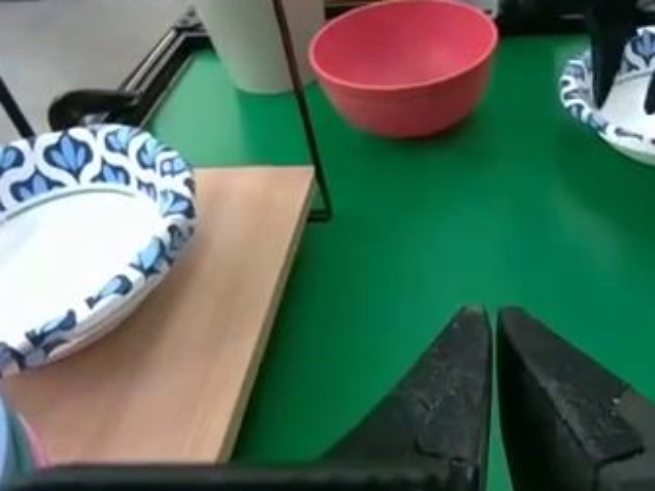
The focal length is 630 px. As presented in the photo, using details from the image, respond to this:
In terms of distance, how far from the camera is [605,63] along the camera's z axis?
36.1cm

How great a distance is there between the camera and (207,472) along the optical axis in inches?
1.46

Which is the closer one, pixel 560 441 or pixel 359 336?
pixel 560 441

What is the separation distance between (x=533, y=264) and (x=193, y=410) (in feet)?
0.71

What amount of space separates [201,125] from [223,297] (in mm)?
257

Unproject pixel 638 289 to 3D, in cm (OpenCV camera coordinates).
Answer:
(18.7, 2.7, 35.7)

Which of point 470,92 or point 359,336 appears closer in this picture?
point 359,336

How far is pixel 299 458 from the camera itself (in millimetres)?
342

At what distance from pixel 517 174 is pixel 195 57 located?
0.38 metres

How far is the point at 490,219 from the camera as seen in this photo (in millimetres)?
426

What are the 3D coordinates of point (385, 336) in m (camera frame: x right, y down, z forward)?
(0.035, 0.053, 0.374)

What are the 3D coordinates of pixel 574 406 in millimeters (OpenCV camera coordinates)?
(27, 18, 66)

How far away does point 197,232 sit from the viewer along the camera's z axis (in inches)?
16.03

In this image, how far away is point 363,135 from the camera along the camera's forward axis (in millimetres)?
524

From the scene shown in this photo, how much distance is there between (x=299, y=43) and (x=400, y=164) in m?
0.16

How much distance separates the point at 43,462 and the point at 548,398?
0.688 ft

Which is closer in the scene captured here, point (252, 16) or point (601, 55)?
point (601, 55)

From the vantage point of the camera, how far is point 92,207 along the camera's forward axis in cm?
41.2

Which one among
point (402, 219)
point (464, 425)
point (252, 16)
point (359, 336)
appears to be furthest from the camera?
point (252, 16)

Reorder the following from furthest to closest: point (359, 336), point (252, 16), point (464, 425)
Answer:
point (252, 16), point (359, 336), point (464, 425)

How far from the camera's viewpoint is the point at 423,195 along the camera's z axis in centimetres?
45.6

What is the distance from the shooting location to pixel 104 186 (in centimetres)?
41.4

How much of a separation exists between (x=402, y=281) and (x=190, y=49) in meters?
0.41
